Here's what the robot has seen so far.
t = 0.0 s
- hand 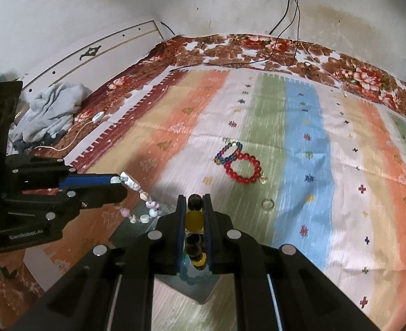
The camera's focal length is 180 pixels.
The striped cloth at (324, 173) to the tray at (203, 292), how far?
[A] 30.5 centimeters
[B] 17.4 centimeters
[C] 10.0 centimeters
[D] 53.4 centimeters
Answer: A
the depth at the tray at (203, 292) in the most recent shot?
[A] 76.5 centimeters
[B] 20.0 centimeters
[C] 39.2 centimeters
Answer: B
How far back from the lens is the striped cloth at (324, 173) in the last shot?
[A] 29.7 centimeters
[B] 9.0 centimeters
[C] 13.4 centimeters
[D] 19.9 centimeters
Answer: A
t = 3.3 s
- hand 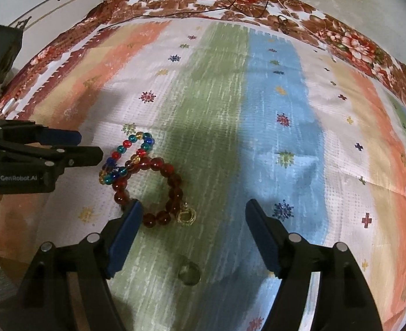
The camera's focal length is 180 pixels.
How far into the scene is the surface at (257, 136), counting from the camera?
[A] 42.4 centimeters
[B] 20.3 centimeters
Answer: B
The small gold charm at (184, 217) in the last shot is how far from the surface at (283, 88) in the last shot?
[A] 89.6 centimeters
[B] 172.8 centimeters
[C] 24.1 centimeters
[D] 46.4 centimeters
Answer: C
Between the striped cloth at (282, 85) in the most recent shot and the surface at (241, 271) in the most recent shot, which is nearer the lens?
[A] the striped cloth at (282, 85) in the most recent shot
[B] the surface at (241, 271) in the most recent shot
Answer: B
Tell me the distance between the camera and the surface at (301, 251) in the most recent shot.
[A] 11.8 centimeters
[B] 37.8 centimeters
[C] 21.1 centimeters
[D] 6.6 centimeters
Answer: D
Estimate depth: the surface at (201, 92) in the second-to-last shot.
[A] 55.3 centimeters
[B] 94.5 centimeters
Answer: A
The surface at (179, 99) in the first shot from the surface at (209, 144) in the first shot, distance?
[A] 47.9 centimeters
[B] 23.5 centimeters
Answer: B
